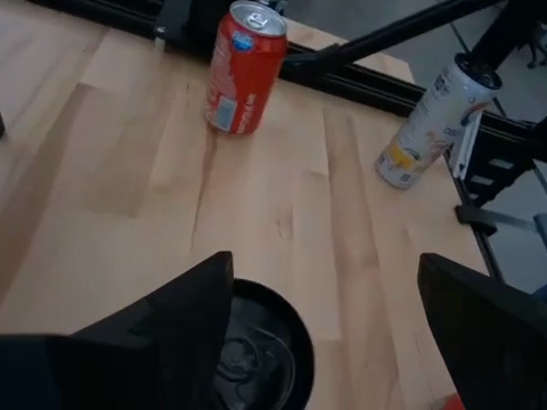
The depth at the dark-topped can located at (437, 123) is 375 millimetres.
The surface at (79, 84) is at a depth of 389 millimetres.
The surface at (25, 238) has a depth from the camera of 280 millimetres.
By my estimate, the surface at (58, 62) is 400 millimetres from the camera.
